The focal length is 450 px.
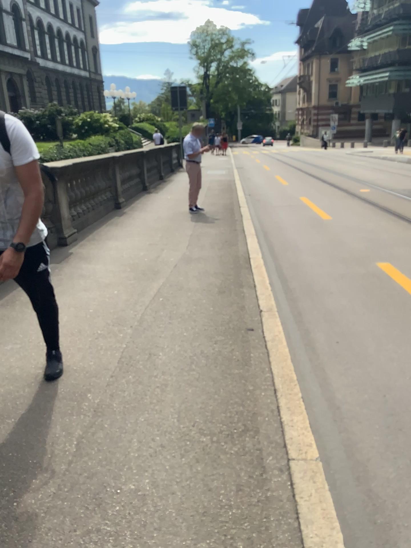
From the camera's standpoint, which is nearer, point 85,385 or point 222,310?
point 85,385

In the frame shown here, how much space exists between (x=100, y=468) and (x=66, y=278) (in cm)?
287

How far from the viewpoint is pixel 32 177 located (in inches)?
90.7

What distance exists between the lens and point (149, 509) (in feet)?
5.86

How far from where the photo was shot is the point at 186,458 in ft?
6.76

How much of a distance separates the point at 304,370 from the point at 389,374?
54 centimetres

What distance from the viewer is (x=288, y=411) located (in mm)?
2424

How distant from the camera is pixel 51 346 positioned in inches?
108

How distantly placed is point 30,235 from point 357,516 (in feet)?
6.62

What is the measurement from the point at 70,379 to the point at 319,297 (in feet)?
8.02

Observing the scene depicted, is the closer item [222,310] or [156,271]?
[222,310]

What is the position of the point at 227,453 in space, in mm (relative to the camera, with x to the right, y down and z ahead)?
(103, 858, 2084)

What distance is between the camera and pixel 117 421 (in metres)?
2.32

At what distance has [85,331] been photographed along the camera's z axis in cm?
336

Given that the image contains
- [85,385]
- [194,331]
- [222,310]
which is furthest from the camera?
[222,310]

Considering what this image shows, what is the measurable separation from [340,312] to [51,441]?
2.59 metres

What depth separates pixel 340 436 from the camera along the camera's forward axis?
2.33 meters

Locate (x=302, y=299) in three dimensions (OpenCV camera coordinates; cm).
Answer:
(91, 30, 422)

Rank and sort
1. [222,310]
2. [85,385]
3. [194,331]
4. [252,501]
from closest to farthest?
1. [252,501]
2. [85,385]
3. [194,331]
4. [222,310]

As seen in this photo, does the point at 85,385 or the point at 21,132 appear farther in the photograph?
the point at 85,385

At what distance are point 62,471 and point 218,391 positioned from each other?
0.95 meters

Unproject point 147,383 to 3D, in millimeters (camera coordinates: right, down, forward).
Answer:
(-338, 685, 2682)

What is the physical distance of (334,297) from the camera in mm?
4203
